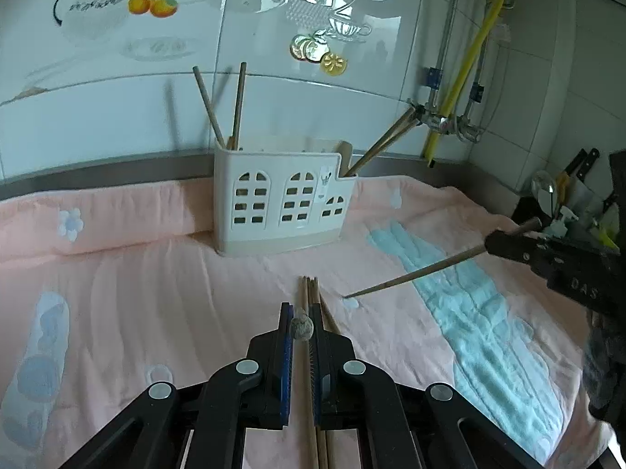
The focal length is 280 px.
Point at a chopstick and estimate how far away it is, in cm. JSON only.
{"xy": [195, 69], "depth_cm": 27.8}
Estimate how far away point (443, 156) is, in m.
0.59
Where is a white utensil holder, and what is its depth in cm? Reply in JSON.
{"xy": [281, 195], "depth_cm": 34.0}
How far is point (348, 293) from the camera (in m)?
0.34
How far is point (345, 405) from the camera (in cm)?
6.5
